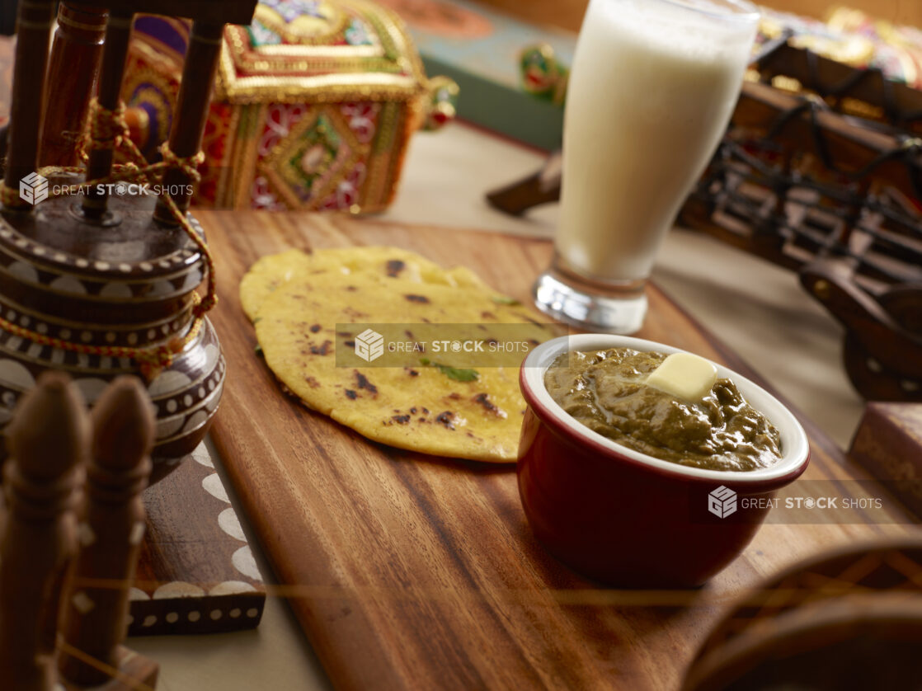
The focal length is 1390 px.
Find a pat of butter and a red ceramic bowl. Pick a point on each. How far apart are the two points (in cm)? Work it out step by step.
Pat of butter: pixel (684, 376), depth ≈ 52.0 cm
Red ceramic bowl: pixel (640, 488), depth ≈ 50.1 cm
Difference in the image plane ≈ 4.4 cm
Depth difference = 52.0 − 50.1 = 1.9 cm
Straight-line distance = √(difference in the image plane² + depth difference²) = √(4.4² + 1.9²) = 4.8 cm
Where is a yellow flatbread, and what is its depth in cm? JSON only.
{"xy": [415, 383], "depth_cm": 63.0}
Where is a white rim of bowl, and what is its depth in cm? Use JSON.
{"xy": [746, 386], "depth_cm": 56.2}
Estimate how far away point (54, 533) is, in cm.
38.6
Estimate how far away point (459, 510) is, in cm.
56.2
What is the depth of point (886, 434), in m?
0.70
